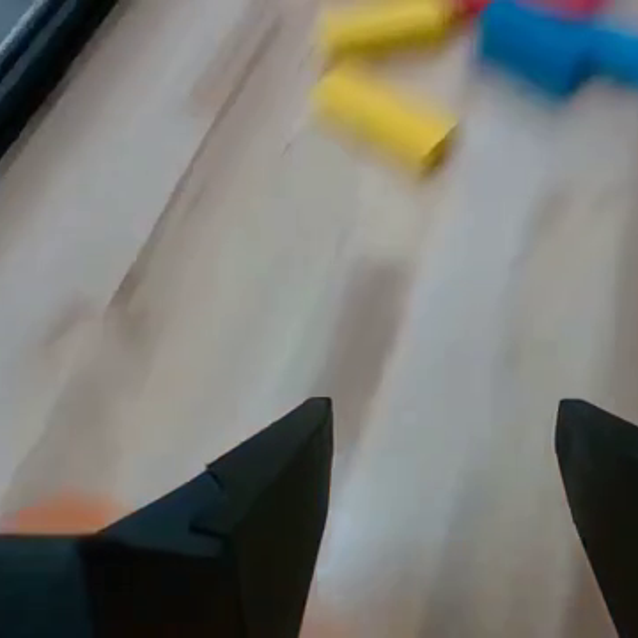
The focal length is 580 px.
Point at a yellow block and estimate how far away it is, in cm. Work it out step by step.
Pixel: (397, 123)
Opposite edges: (322, 80), (445, 149)
Span in the image = sqrt((445 - 322)^2 + (149 - 80)^2) = 141 px
Actual span: about 7.6 cm
Distance from the camera = focal length * actual span / span in the image = 580 * 7.6 / 141 = 31.3 cm
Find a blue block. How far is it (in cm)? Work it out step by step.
Pixel: (536, 43)
Opposite edges: (480, 34), (593, 65)
Span in the image = sqrt((593 - 480)^2 + (65 - 34)^2) = 117 px
Actual span: about 6.4 cm
Distance from the camera = focal length * actual span / span in the image = 580 * 6.4 / 117 = 31.7 cm
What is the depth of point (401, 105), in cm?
29.6
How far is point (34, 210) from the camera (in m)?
0.287
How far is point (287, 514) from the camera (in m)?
0.075
